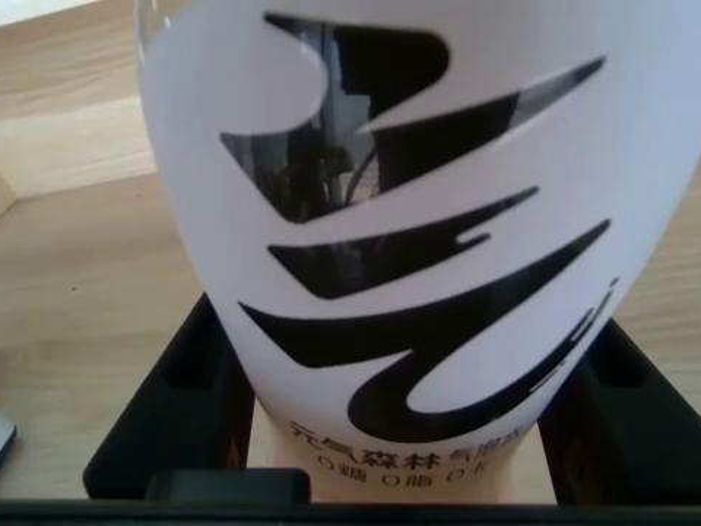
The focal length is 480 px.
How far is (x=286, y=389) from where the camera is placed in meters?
0.08

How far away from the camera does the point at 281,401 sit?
3.17 inches

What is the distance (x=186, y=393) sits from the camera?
0.08 meters

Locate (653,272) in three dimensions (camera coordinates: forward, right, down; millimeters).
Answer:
(281, 181, 6)

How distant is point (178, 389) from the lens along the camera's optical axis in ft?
0.27

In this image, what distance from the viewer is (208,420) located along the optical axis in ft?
0.25

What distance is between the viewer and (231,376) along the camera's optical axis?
0.281 feet

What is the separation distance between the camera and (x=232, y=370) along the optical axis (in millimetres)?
87

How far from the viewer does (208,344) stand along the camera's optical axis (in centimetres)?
9.3

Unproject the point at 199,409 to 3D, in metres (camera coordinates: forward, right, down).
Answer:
(0.078, -0.025, 0.024)

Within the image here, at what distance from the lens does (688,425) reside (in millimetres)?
73
